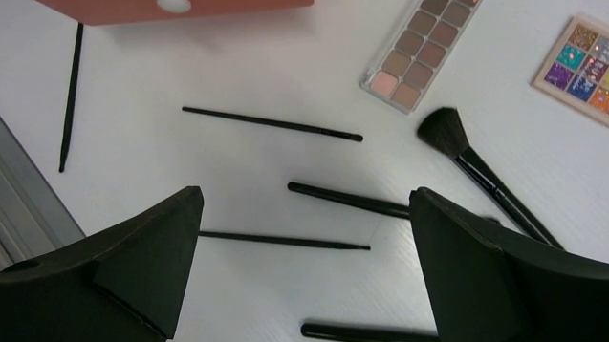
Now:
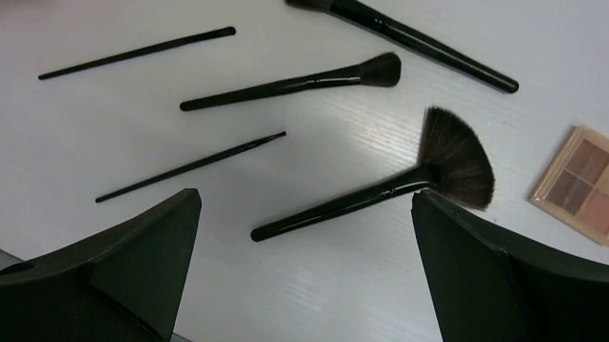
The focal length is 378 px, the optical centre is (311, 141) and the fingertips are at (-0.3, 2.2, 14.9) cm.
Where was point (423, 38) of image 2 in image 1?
[531, 219]
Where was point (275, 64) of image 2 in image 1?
[386, 184]
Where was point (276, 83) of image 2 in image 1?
[380, 202]
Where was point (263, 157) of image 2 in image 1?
[341, 261]
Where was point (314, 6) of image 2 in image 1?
[442, 150]
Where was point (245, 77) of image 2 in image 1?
[354, 184]
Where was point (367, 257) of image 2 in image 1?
out of view
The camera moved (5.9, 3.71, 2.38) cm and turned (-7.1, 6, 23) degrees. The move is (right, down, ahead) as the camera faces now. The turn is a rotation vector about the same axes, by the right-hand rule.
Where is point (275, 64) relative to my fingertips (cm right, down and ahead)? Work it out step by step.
Same point in image 1: (386, 184)
Lens distortion: small
Without the rotation = (386, 184) rotated by (7.1, -6, -23) degrees = (348, 114)
Shift in x = 348 - 275 = 73 px
Pixels from centre = 348 - 311 = 37 px
Depth = (focal length · move right - pixels from centre · move ahead) / shift = (378 · 5.9 - 37 · 2.38) / 73 = (2230.2 - 88.06) / 73 = 2142.14 / 73 = 29.3 cm
Right of the camera = (x - centre x) · depth / focal length = (275 - 311) · 29.3 / 378 = -2.8 cm
Down from the camera = (y - centre y) · depth / focal length = (64 - 141) · 29.3 / 378 = -6.0 cm
Offset = (right, down, depth) - fingertips = (-2.8, -6.0, 29.3) - (-0.3, 2.2, 14.9) = (-2.5, -8.2, 14.4) cm
Would closing now pinch that exact spot? no
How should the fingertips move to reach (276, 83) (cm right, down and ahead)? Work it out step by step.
Same point in image 1: (380, 202)
Lens distortion: small
Without the rotation = (380, 202) rotated by (7.1, -6, -23) degrees = (349, 132)
Shift in x = 349 - 276 = 73 px
Pixels from centre = 349 - 311 = 38 px
Depth = (focal length · move right - pixels from centre · move ahead) / shift = (378 · 5.9 - 38 · 2.38) / 73 = (2230.2 - 90.44) / 73 = 2139.76 / 73 = 29.3 cm
Right of the camera = (x - centre x) · depth / focal length = (276 - 311) · 29.3 / 378 = -2.7 cm
Down from the camera = (y - centre y) · depth / focal length = (83 - 141) · 29.3 / 378 = -4.5 cm
Offset = (right, down, depth) - fingertips = (-2.7, -4.5, 29.3) - (-0.3, 2.2, 14.9) = (-2.4, -6.7, 14.4) cm
Would closing now pinch that exact spot? no
